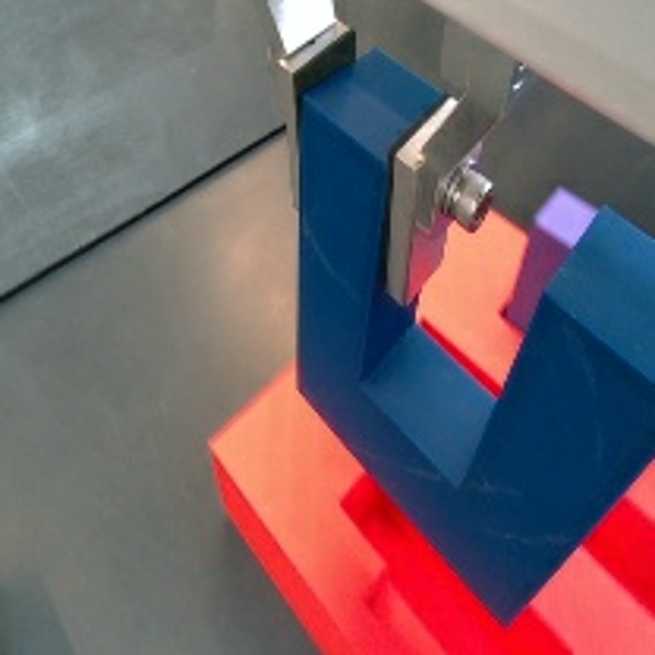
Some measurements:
Comparing point (86, 382) with point (527, 643), the nearer to the camera is point (527, 643).
Ranking point (549, 322) and point (272, 105) by depth, the farther comes out as point (272, 105).
Point (423, 483) lies at a distance from point (111, 571) of about 19 centimeters.
